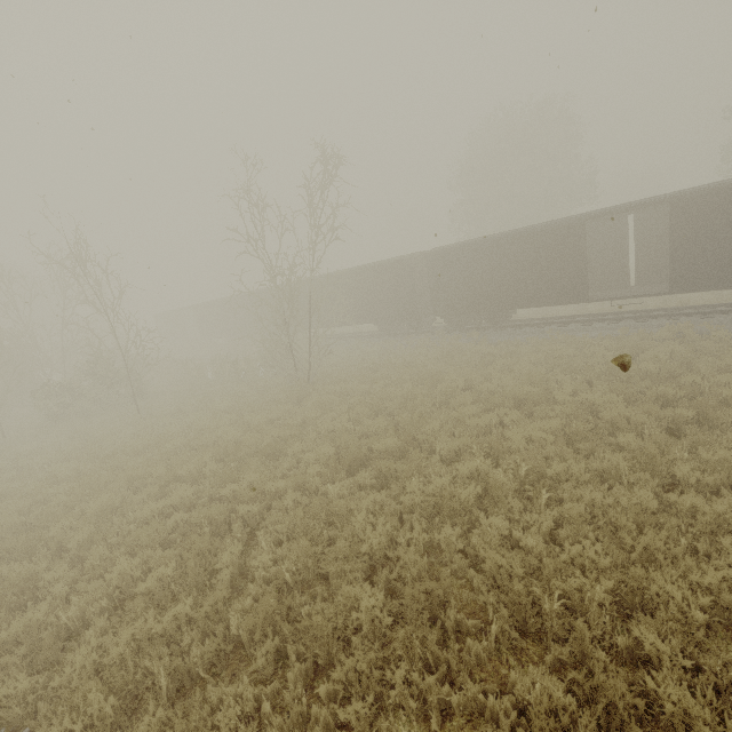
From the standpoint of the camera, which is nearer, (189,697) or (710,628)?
(710,628)

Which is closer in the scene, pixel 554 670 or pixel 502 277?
pixel 554 670

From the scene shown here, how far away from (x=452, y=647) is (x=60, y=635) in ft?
18.4

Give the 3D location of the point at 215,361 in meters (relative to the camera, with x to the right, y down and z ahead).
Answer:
(-9.45, -0.25, 23.00)

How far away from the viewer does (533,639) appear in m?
4.32

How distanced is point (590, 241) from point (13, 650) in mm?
23568

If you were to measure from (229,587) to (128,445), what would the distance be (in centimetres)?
903

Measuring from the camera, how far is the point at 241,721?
3.70 metres

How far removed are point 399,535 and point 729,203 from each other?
16.5 metres

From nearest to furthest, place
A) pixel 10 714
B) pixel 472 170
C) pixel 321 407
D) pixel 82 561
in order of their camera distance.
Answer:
pixel 10 714 → pixel 82 561 → pixel 321 407 → pixel 472 170

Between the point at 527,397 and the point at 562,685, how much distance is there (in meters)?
7.45

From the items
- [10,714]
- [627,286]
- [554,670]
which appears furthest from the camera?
[627,286]

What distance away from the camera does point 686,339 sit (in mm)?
13062

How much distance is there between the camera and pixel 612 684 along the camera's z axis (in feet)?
10.4

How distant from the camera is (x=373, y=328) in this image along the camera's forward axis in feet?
108

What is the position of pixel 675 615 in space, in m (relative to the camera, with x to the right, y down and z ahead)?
(3.16, 2.55, 3.74)

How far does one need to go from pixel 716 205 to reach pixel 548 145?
30.1m

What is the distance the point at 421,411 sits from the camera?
11539 millimetres

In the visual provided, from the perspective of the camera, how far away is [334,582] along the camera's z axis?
5.30 meters

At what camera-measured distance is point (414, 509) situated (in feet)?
22.2

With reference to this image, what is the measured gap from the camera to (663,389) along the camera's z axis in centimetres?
900

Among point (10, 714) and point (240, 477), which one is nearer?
point (10, 714)
